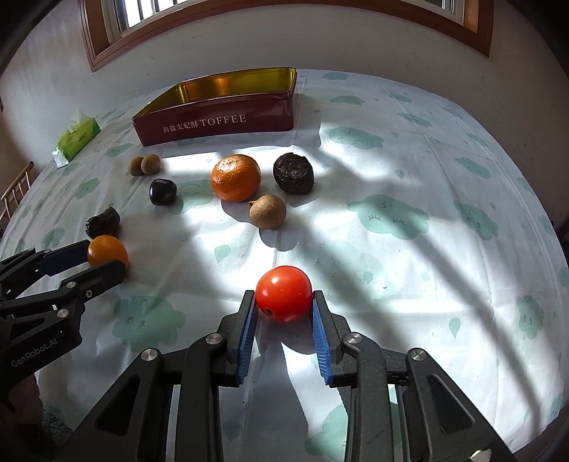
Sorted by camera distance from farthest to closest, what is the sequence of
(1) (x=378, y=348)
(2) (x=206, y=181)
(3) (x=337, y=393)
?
(2) (x=206, y=181) → (3) (x=337, y=393) → (1) (x=378, y=348)

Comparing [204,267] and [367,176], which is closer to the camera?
[204,267]

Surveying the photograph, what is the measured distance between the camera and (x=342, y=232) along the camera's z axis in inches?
6.11

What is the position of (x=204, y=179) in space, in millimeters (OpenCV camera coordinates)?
(-78, -61, 200)

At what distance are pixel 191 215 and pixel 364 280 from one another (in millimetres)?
145

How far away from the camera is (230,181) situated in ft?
0.51

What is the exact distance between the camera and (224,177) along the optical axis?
0.16 m

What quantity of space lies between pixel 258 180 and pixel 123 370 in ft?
0.58

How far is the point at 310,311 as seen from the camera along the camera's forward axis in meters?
0.12

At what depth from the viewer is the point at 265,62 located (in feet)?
1.69

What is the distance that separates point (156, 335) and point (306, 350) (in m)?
0.10

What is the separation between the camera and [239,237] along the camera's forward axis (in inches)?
6.20

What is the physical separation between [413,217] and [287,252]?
0.364ft

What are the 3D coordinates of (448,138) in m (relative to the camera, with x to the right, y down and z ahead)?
(0.266, -0.167, 0.249)

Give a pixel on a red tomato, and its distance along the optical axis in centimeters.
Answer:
(283, 293), 10.5 centimeters

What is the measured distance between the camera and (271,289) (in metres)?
0.11

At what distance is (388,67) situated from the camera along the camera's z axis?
0.46 metres

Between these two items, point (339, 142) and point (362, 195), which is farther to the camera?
point (339, 142)
